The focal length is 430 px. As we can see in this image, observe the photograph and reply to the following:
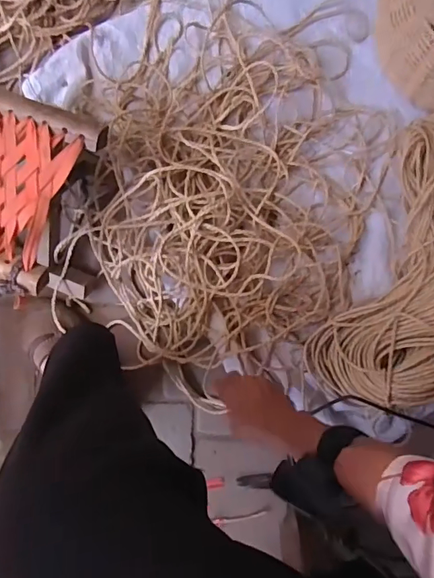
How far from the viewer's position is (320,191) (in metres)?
0.671

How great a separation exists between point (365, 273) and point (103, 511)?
0.537 metres

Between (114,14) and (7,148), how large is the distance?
0.365m

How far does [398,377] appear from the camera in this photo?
58.3 centimetres

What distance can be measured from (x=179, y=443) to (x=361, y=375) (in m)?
0.300

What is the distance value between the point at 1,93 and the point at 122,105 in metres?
0.199

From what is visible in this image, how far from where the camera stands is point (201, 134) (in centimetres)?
69.7

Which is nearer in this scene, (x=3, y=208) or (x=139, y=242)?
(x=3, y=208)

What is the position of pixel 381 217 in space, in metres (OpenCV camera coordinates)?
(0.265, -0.116, 0.677)

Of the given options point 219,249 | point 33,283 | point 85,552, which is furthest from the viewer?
point 219,249

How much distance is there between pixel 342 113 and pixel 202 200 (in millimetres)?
272

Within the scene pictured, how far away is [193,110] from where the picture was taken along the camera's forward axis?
27.66 inches

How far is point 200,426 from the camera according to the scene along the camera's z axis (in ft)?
2.277

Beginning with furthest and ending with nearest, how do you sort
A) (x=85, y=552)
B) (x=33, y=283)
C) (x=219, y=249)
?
(x=219, y=249) → (x=33, y=283) → (x=85, y=552)

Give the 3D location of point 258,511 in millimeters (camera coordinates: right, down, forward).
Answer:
(65, 336, 676)

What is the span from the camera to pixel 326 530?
26.22 inches

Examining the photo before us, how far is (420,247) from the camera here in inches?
24.66

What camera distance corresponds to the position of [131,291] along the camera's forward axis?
27.41 inches

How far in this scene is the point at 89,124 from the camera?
53.5 cm

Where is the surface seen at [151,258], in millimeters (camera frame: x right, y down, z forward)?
(-94, -45, 625)

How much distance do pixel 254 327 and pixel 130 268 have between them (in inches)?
8.62

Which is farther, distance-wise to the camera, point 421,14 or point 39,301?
point 39,301
